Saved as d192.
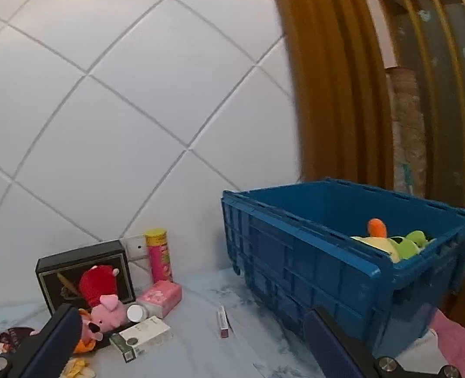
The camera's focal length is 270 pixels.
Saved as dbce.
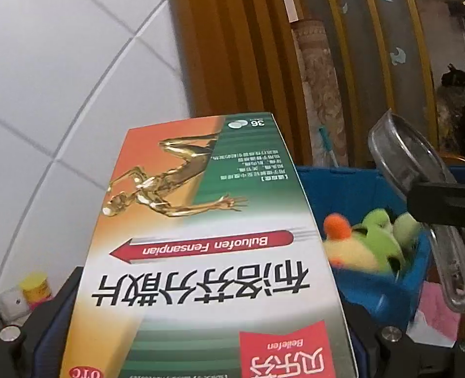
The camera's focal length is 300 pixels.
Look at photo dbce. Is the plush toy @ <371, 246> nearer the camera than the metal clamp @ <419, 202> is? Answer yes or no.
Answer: No.
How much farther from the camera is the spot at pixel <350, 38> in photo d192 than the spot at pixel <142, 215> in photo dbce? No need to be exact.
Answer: 0.80 m.
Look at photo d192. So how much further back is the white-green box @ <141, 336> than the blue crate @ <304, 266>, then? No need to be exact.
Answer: 0.11 m.
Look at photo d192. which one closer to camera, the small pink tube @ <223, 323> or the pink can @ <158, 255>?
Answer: The small pink tube.
